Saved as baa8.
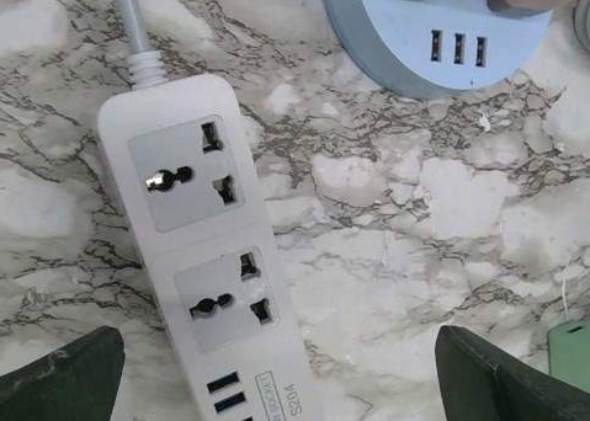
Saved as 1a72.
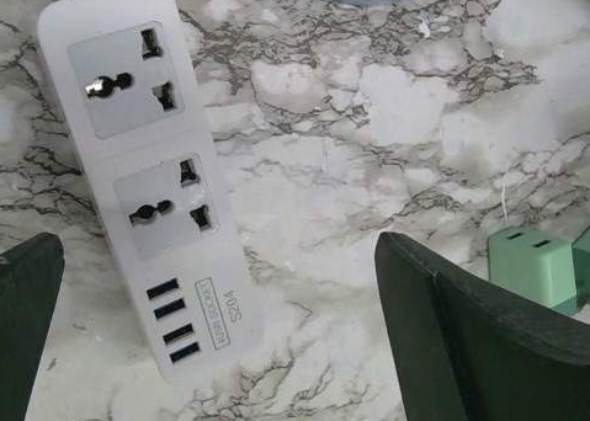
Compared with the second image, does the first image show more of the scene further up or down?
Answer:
Up.
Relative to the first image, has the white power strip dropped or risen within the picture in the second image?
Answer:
Risen.
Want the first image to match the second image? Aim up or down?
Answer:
Down.
